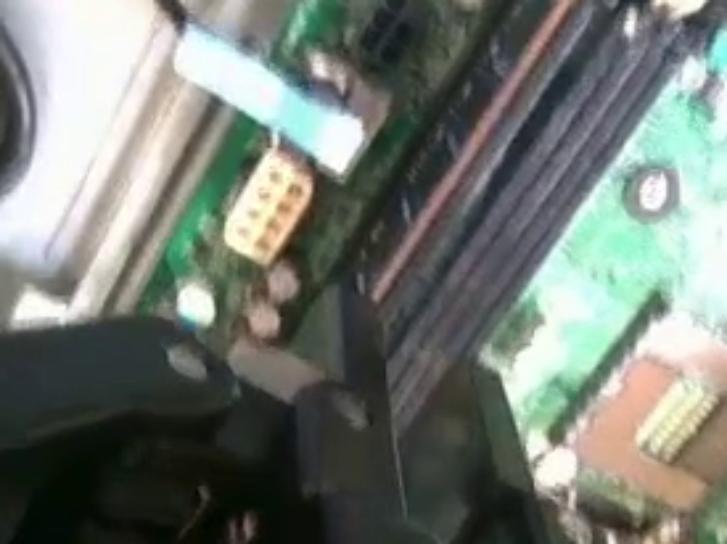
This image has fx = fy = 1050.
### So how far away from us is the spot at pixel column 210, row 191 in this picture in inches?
~8.4 inches

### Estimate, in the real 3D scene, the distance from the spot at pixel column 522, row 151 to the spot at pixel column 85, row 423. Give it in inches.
~5.3 inches

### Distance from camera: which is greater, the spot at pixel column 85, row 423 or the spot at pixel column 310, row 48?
The spot at pixel column 310, row 48

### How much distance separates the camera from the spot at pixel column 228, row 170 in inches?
~8.3 inches

